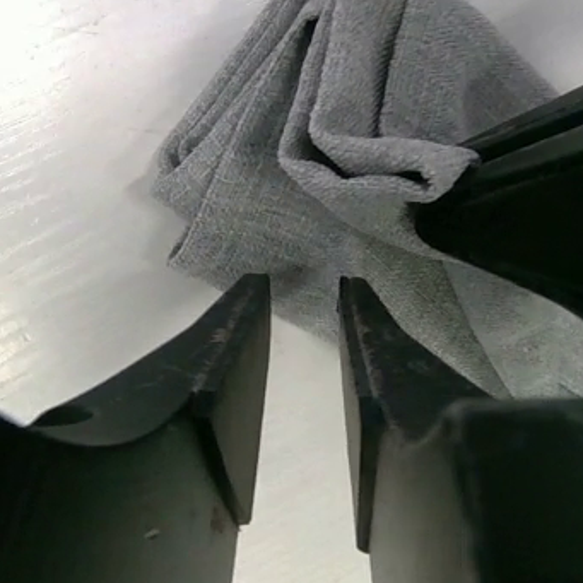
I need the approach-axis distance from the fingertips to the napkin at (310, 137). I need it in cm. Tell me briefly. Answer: About 1.5 cm along the axis.
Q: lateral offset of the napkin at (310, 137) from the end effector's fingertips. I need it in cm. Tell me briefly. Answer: Approximately 0.2 cm to the right.
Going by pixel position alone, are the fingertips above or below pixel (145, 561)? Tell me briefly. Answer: The fingertips appear above pixel (145, 561) in the image.
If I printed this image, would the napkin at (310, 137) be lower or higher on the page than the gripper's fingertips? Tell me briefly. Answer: In the image, the napkin at (310, 137) appears higher than the gripper's fingertips.
